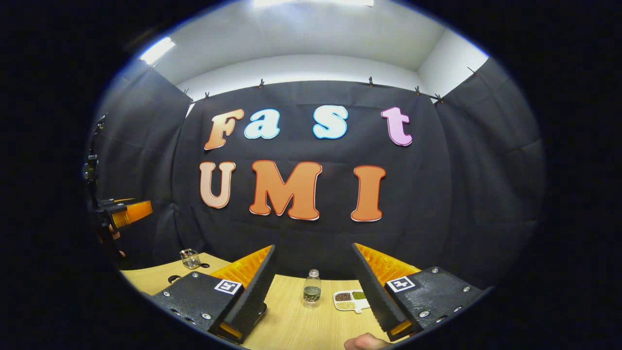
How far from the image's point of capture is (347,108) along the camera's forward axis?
76.4 cm

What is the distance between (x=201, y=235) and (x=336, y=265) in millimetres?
846

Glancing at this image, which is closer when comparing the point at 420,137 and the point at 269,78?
the point at 420,137

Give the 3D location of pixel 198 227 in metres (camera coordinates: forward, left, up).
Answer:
(0.770, 0.734, -0.356)

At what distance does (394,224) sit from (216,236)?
3.257ft

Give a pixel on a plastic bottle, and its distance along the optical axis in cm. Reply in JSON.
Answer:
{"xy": [311, 289], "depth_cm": 37.3}

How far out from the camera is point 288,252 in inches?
27.99

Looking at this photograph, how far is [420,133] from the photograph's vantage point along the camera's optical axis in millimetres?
693

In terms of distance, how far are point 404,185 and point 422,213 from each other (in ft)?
0.691

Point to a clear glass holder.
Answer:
(189, 258)

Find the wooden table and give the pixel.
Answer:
[291,325]

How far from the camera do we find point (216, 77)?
3.514ft

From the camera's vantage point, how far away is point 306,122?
77.4cm

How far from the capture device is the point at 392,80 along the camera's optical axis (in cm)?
84.9

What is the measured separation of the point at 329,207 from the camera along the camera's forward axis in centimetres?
71.9

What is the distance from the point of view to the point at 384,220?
0.683 metres

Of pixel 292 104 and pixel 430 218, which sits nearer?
pixel 430 218

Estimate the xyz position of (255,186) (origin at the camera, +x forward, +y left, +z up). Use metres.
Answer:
(0.750, 0.283, -0.046)

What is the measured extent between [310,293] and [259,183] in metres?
0.600

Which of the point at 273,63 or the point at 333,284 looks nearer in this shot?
the point at 333,284
